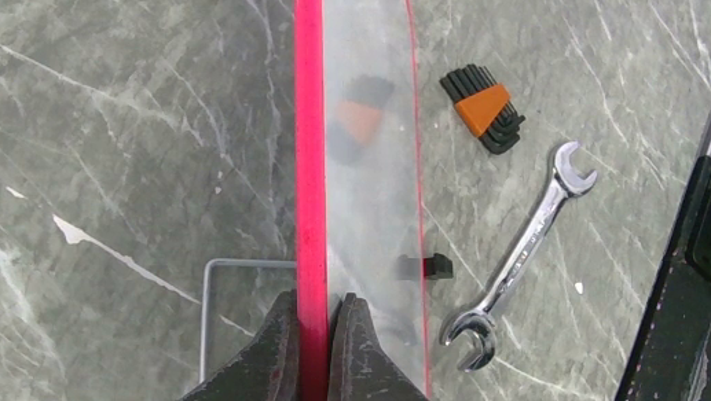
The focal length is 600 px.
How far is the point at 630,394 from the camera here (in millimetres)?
489

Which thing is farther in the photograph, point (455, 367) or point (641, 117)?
point (641, 117)

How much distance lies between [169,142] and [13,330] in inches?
5.66

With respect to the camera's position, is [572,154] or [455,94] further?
[572,154]

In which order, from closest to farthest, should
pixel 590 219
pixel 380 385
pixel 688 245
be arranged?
pixel 380 385 < pixel 590 219 < pixel 688 245

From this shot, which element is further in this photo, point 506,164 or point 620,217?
point 620,217

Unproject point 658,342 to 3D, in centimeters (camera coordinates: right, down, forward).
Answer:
(26.6, 12.5, 51.2)

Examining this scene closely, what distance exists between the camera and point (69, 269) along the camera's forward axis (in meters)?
0.343

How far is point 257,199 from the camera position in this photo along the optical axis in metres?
0.398

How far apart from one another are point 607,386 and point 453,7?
0.340m

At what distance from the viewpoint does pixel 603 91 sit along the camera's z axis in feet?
1.812

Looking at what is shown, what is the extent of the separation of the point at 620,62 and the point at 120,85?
0.448m

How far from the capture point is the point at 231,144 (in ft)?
1.311

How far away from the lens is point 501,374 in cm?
44.6

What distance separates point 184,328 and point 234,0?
22.8 cm

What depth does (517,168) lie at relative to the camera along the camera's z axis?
494mm

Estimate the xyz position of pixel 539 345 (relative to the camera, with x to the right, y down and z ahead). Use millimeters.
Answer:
(146, 115, 465)

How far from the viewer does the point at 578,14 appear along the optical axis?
22.09 inches

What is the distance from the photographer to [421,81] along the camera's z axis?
1.550 ft

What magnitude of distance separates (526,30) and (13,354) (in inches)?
18.19

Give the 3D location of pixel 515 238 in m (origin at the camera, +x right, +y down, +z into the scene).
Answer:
(0.128, 0.031, 0.477)

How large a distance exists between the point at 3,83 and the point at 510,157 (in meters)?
0.366

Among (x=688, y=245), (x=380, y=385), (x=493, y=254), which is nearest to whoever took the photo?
(x=380, y=385)
